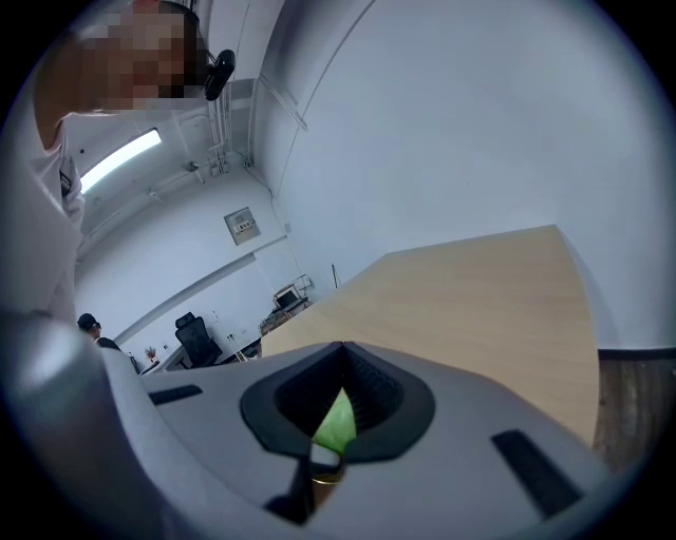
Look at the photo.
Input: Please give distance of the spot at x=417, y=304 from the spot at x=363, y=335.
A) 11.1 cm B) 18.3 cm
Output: B
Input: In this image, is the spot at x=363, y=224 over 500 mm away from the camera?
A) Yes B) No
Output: A
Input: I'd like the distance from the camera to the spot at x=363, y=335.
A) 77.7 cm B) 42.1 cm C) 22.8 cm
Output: B
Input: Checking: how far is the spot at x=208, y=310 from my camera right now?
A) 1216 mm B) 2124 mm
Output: B
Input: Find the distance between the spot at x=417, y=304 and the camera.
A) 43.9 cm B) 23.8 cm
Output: A
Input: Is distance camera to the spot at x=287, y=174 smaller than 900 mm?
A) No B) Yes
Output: A
